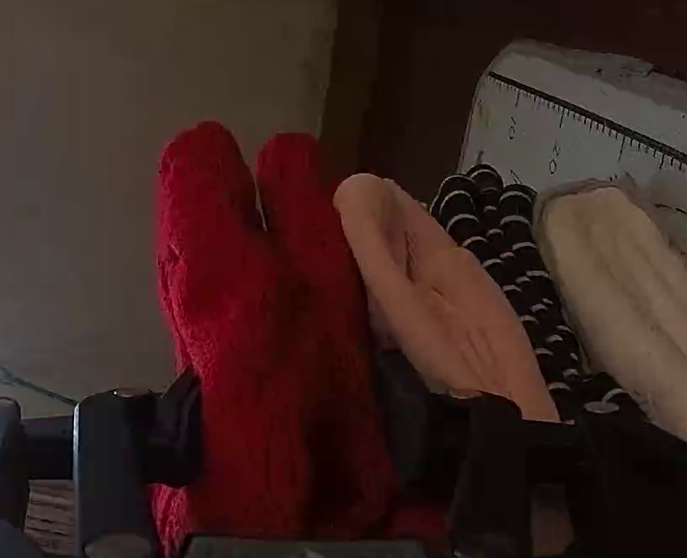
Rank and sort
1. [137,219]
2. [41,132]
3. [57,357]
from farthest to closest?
1. [57,357]
2. [137,219]
3. [41,132]

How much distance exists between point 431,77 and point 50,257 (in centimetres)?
97.4

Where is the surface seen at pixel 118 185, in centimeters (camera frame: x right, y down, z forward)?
(-48.6, -19.9, 128.6)

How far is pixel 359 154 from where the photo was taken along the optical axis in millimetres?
1302

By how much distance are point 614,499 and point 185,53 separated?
1.242 m

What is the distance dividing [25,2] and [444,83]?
2.818 ft

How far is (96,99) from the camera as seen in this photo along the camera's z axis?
1184mm

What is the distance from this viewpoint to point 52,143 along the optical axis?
122.1 centimetres

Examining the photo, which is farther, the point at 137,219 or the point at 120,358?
the point at 120,358

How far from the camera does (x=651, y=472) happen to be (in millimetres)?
74

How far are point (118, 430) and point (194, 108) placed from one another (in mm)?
1227

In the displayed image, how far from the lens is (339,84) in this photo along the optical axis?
1233mm

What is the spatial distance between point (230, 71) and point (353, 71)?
249mm

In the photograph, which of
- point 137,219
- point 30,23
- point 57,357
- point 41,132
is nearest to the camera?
point 30,23

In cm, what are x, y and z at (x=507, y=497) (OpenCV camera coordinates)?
(2.0, 2.6, 7.0)

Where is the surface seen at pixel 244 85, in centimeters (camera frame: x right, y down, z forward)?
(-19.8, -38.9, 121.4)

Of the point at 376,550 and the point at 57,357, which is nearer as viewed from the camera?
the point at 376,550

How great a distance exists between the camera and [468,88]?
747 mm

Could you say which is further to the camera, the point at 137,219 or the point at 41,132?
the point at 137,219

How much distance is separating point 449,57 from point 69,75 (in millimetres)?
790

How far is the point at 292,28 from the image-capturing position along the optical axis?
117.0cm

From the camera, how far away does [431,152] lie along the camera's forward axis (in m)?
0.858

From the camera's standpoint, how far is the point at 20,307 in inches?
56.14
